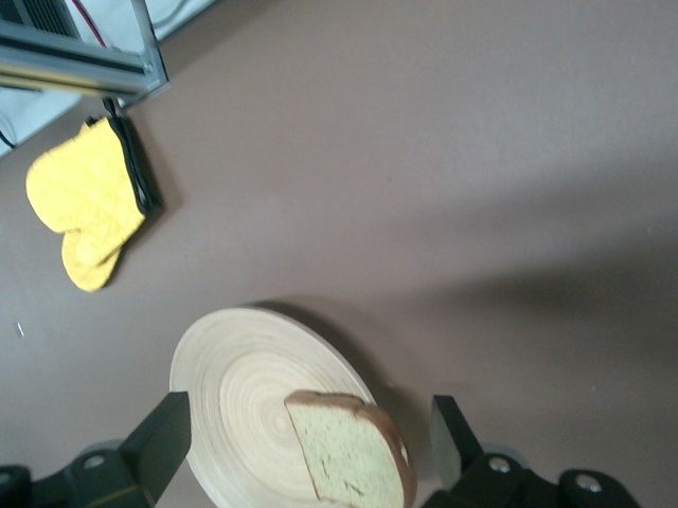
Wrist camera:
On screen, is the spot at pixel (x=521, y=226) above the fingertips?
Yes.
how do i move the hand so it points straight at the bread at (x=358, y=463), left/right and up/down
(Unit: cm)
right by 2.8 and down by 15.4
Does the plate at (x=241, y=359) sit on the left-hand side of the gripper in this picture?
Yes.
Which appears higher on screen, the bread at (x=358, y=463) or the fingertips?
The fingertips.
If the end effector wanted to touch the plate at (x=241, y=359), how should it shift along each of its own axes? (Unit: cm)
left by 10.4, down by 9.7 and forward by 30.5
